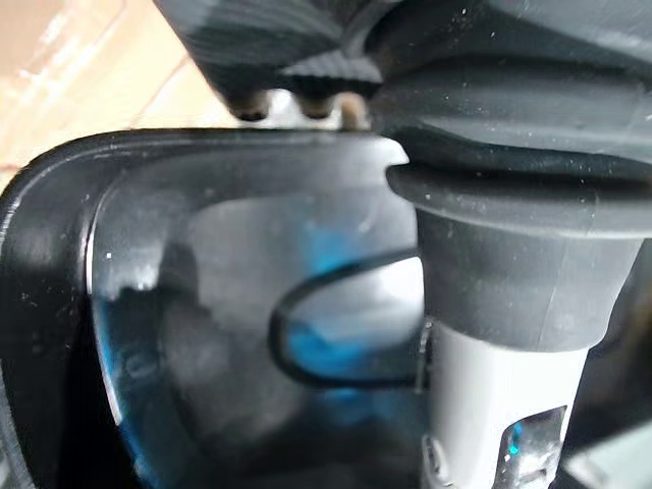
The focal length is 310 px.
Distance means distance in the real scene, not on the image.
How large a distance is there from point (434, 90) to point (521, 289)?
0.041 m

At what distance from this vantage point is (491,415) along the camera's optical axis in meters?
0.074

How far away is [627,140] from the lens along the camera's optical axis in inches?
1.65

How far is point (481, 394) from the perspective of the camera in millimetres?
73

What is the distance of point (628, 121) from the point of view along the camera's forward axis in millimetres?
40

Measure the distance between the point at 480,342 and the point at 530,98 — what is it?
51mm

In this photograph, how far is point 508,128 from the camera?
4.4 cm

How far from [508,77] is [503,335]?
0.050m

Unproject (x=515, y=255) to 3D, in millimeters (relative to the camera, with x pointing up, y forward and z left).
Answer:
(0, 57, -33)

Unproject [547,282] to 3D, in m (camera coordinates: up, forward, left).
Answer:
(-0.005, 0.058, -0.040)

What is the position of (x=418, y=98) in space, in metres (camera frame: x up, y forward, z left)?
(0.026, 0.050, -0.013)

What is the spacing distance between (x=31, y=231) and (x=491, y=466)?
0.159m

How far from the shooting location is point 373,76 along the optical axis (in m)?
0.071

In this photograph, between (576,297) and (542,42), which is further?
(576,297)

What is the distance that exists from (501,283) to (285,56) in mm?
66

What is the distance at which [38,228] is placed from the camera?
10.6 cm

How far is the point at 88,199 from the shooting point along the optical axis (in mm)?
132

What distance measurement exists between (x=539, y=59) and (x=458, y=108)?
11 mm

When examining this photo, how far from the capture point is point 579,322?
0.062 metres
